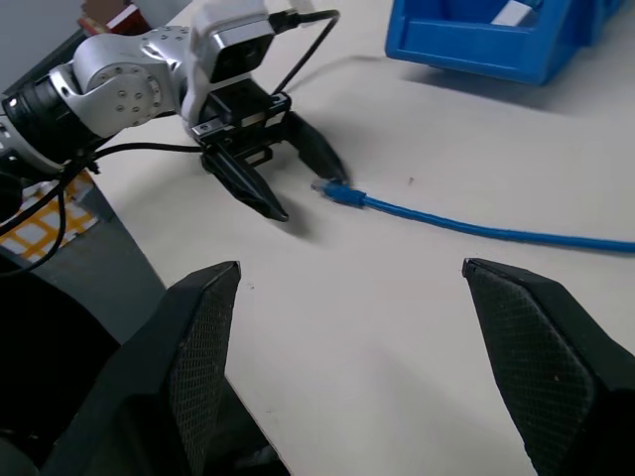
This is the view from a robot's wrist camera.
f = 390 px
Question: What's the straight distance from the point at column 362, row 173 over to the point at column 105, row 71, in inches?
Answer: 7.6 inches.

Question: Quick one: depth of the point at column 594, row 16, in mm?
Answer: 220 millimeters.

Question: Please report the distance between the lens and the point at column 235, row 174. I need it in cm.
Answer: 26.9 centimeters.

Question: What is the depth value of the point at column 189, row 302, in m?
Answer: 0.073 meters.

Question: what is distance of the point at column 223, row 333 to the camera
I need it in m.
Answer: 0.088 meters.

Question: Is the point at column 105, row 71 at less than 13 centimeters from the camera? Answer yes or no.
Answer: No.

